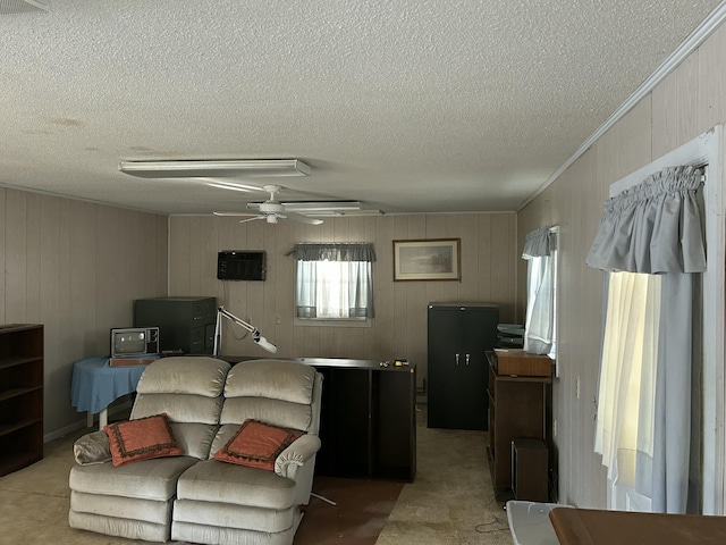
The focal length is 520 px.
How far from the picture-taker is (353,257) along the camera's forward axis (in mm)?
6836

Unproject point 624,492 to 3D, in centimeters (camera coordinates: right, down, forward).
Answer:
(117, 98, 233)

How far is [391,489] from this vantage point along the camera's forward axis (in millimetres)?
4172

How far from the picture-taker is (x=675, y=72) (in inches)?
69.4

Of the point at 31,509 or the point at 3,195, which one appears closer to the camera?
the point at 31,509

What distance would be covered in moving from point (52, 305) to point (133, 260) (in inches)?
54.7

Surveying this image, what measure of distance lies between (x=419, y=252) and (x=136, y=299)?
11.9ft

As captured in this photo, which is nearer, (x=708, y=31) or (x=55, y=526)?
(x=708, y=31)

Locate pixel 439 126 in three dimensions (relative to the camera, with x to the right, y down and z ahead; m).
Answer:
(0.38, -0.73, 2.60)

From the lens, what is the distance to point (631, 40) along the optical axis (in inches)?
62.9

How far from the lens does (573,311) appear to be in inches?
132

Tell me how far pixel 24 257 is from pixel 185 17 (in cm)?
442

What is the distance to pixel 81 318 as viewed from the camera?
18.5 feet

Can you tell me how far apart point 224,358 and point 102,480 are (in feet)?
4.72

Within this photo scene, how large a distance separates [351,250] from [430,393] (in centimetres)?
214

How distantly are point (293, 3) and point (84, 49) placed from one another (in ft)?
2.53

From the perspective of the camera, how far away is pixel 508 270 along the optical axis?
6598mm

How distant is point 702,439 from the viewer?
1.53m

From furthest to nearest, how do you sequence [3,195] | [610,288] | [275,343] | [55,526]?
[275,343] > [3,195] > [55,526] > [610,288]

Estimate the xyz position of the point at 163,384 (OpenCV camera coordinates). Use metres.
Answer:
(-1.53, 0.86, 4.01)

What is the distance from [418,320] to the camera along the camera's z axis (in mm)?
6801

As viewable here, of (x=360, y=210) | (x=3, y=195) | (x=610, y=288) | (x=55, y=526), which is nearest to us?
(x=610, y=288)
